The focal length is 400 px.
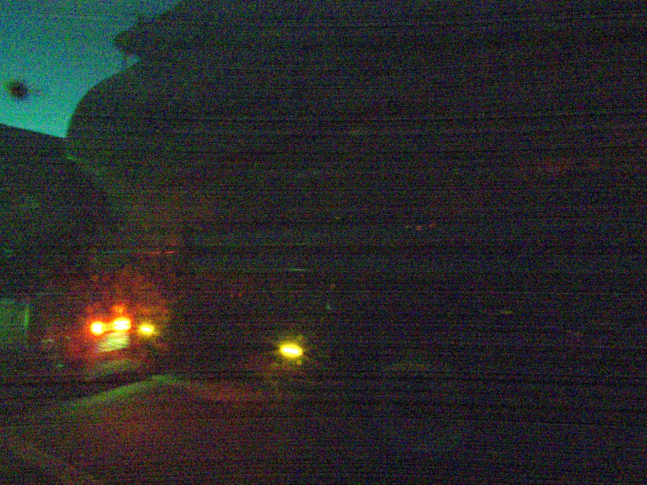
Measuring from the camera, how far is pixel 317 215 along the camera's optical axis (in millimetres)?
2870

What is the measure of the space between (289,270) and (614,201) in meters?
1.91

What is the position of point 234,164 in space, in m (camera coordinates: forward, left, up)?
(3.16, 0.71, 0.60)

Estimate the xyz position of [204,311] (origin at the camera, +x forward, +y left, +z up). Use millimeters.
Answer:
(3877, 1177, -655)

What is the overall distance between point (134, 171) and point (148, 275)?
60.9 inches

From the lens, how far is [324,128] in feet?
8.81

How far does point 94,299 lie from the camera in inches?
159

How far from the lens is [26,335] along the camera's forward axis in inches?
191

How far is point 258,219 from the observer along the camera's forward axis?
10.5 feet

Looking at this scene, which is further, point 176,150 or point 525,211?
point 176,150

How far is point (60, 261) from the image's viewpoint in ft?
21.8

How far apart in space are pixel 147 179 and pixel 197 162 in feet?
2.61

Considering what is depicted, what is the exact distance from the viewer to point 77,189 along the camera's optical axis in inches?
270

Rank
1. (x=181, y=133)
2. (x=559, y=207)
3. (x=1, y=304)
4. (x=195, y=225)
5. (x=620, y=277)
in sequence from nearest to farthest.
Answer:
1. (x=620, y=277)
2. (x=559, y=207)
3. (x=181, y=133)
4. (x=195, y=225)
5. (x=1, y=304)

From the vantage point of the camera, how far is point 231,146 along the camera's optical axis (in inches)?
123

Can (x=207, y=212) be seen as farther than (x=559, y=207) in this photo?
Yes

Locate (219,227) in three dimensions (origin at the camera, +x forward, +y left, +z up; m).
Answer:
(3.46, 0.91, 0.12)

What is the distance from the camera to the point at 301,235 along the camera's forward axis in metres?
2.89

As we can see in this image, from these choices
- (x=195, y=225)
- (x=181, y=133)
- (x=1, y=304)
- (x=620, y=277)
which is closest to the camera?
(x=620, y=277)

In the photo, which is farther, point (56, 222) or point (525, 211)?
point (56, 222)

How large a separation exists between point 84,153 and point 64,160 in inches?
15.8

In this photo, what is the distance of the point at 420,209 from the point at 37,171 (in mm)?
6569

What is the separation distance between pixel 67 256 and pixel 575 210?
7285 millimetres
